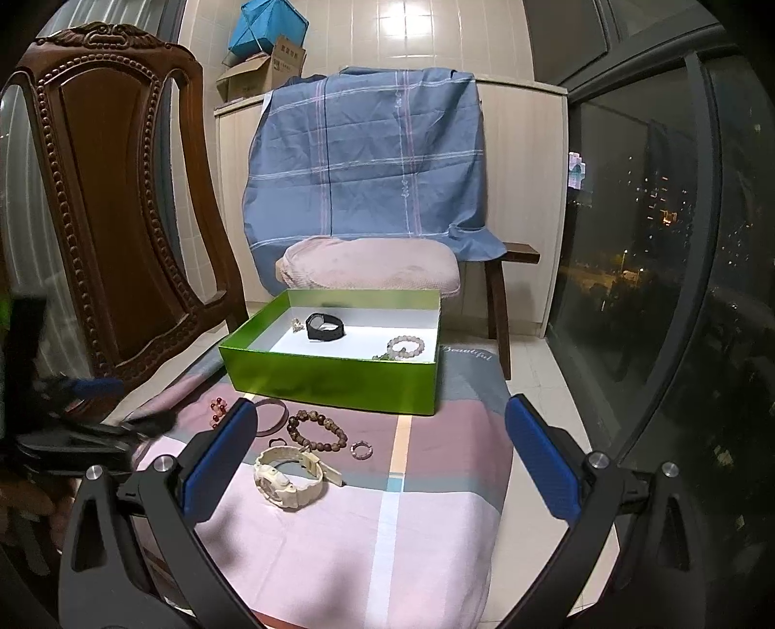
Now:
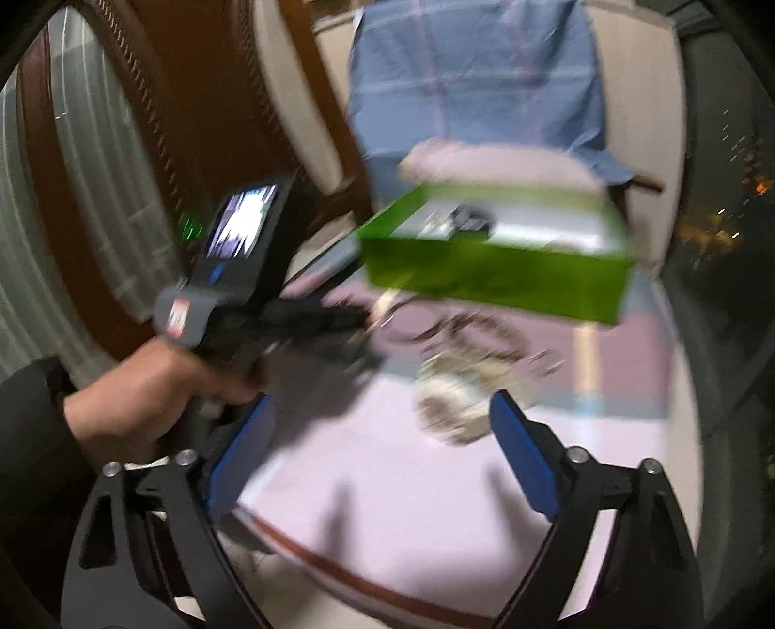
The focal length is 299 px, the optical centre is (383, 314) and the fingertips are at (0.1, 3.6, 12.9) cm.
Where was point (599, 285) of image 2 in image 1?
[415, 386]
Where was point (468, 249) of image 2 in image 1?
[308, 360]
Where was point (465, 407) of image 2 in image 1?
[284, 486]
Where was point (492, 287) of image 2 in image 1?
[328, 389]
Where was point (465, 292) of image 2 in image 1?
[306, 395]
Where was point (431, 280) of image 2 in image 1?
[280, 385]
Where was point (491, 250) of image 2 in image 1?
[327, 361]
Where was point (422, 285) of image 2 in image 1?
[273, 389]
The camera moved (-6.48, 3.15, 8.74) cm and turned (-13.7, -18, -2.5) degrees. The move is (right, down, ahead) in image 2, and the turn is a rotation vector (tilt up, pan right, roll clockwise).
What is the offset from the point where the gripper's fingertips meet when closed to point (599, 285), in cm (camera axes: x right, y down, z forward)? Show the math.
In image 1: (415, 386)
Lens distortion: too large to triangulate
Depth by eye ≈ 20.4 cm
Right of the camera ≈ 18.3 cm
Down from the camera ≈ -2.5 cm
From the fingertips = (right, down, depth) - fingertips = (18.3, -2.5, 20.4) - (0.1, 3.6, 12.9) = (18.2, -6.1, 7.5) cm
Between the fingers? no
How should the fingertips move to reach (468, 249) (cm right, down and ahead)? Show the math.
In image 1: (308, 360)
Lens distortion: too large to triangulate
Depth by eye ≈ 25.1 cm
Right of the camera ≈ 7.4 cm
Down from the camera ≈ -5.7 cm
From the fingertips = (right, down, depth) - fingertips = (7.4, -5.7, 25.1) - (0.1, 3.6, 12.9) = (7.3, -9.3, 12.2) cm
Between the fingers? no
